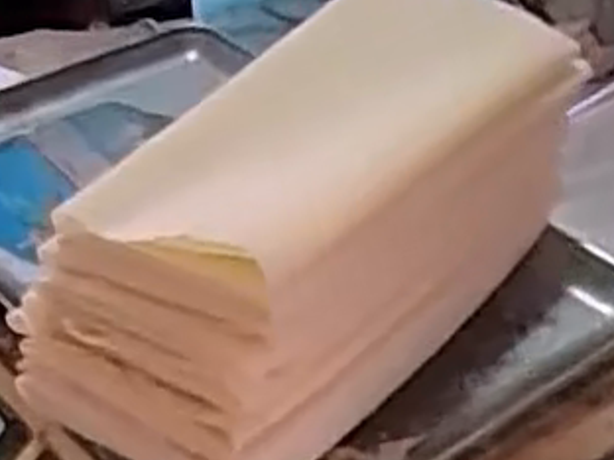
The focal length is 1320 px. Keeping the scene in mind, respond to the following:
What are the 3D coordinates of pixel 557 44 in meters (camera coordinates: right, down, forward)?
(0.110, -0.082, 0.593)

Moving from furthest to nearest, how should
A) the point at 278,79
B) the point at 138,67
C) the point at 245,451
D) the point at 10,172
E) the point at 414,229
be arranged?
the point at 138,67 > the point at 10,172 > the point at 278,79 > the point at 414,229 > the point at 245,451

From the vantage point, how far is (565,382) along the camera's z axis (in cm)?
56.6

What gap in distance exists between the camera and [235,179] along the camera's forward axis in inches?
20.08

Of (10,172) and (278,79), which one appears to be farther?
(10,172)

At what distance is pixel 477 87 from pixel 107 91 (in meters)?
0.241

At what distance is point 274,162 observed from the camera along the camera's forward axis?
523 mm

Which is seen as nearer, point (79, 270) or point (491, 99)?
point (79, 270)

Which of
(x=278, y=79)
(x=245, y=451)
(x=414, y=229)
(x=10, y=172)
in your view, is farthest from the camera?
(x=10, y=172)

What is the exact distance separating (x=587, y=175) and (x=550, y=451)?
0.266m

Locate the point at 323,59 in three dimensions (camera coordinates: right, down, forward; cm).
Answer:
(0.7, -7.6, 59.4)

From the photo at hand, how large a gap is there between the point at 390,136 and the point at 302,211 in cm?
6.2

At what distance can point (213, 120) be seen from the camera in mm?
542

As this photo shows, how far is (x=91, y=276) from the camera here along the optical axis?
493mm

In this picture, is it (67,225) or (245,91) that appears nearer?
(67,225)

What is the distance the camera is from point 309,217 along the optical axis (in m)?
0.481

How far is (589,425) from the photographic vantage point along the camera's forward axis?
22.83 inches

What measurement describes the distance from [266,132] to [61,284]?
107 millimetres

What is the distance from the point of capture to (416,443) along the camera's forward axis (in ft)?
1.705

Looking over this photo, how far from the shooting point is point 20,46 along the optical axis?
1.017m

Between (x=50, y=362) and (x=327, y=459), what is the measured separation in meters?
0.112

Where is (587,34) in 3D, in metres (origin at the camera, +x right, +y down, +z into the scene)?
(0.203, -0.142, 0.981)

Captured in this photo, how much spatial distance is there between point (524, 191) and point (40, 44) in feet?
1.736
